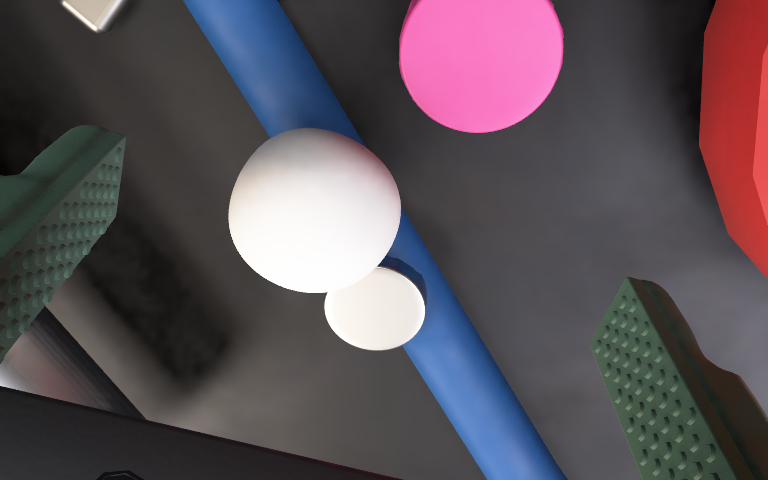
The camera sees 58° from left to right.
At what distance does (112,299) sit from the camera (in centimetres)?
27.1

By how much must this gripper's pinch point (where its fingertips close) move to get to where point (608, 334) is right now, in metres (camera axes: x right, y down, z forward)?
(0.052, 0.020, 0.002)

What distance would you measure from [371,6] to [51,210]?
0.430 ft

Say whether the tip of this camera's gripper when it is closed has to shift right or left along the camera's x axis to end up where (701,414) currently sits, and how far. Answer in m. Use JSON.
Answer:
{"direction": "right", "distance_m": 0.055}

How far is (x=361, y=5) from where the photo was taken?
0.212 metres

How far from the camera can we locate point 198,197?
24.7 centimetres

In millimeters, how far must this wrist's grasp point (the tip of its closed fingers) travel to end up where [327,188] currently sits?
35

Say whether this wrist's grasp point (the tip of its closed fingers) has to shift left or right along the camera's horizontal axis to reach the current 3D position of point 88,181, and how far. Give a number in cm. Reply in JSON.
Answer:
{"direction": "left", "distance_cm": 5.1}

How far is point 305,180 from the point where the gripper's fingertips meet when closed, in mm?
37

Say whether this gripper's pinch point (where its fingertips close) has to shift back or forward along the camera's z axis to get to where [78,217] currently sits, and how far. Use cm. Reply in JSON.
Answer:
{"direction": "back", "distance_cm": 2.8}

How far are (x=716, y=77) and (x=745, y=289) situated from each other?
0.307ft

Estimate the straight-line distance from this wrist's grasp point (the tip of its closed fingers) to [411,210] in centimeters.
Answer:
9.2

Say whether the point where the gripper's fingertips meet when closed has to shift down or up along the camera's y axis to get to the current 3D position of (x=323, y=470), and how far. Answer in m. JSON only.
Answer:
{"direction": "down", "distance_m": 0.020}

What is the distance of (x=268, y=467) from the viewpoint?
0.206ft

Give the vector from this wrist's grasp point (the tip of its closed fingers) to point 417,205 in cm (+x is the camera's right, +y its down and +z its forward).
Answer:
(1.4, -1.3, 9.0)

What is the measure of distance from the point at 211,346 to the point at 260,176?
0.117m

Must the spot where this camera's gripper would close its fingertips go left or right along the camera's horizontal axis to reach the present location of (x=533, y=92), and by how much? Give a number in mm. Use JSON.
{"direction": "right", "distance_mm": 43}

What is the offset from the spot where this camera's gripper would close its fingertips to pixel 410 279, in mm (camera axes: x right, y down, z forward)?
(11, 12, 84)

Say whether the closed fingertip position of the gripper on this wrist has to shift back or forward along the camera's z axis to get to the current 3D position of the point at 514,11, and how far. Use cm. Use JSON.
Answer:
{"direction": "forward", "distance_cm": 2.9}

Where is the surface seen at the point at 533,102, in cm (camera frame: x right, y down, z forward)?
(4.1, -3.8, 19.2)
